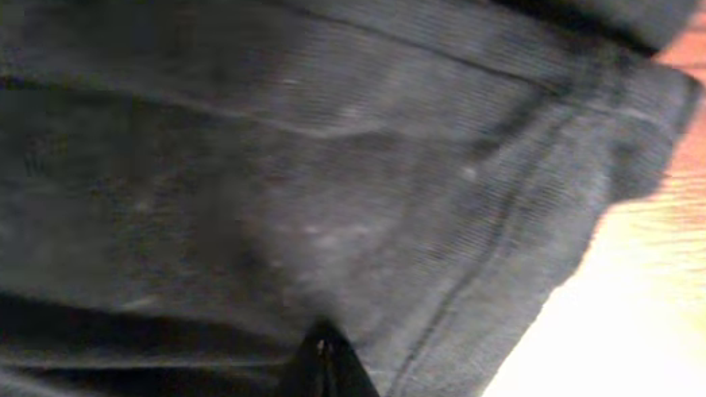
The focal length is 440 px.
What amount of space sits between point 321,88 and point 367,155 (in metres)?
0.016

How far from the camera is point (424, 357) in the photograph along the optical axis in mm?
102

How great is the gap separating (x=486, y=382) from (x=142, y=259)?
0.088 m

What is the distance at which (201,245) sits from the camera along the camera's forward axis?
0.086m

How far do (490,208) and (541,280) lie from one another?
0.024m

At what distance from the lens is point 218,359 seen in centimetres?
9.4

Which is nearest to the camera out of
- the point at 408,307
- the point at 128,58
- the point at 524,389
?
the point at 128,58

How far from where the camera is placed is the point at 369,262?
9.1cm

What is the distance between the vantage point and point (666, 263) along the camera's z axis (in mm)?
110

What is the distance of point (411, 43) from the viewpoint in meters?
0.075

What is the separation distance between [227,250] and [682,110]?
3.68 inches

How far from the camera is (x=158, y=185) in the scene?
0.263ft

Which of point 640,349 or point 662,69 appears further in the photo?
point 640,349

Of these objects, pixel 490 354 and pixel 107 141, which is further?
pixel 490 354

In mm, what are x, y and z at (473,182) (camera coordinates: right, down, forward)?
(23, -3, 88)

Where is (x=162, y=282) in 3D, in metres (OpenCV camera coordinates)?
(-0.039, 0.017, 0.087)

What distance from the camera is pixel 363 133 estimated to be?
0.082 meters

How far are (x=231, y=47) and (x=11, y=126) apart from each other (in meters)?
0.041

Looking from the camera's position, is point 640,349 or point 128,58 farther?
point 640,349

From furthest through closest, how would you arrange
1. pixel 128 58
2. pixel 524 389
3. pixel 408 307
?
pixel 524 389 → pixel 408 307 → pixel 128 58

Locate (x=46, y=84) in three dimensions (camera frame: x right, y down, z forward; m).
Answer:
(-0.052, -0.019, 0.070)

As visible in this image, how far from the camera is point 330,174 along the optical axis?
3.30 inches

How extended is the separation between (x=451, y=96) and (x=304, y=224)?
37 mm
